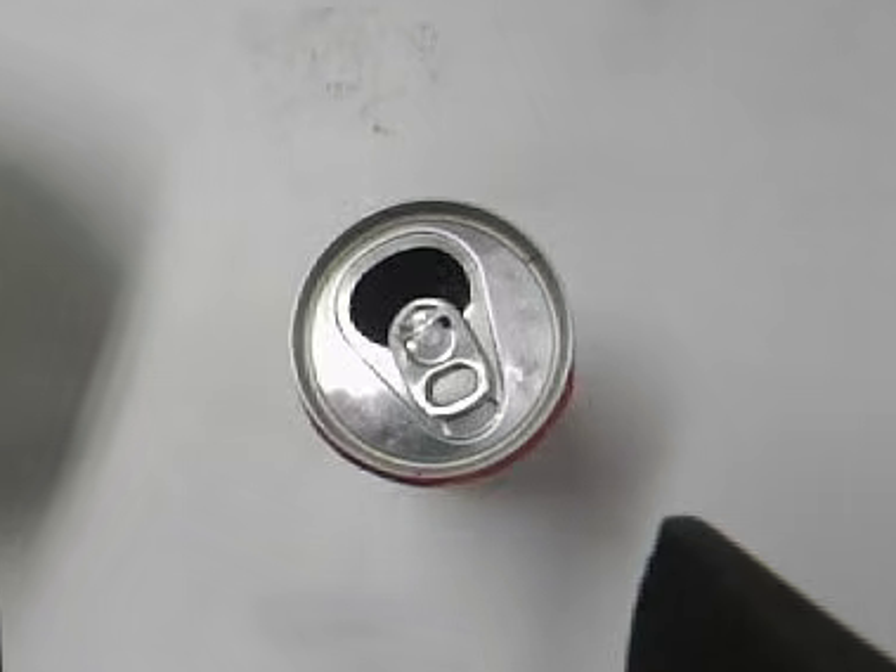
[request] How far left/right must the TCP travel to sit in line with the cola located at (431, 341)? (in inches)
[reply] right 0.9
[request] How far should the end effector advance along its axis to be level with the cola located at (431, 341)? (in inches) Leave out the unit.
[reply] 3.8
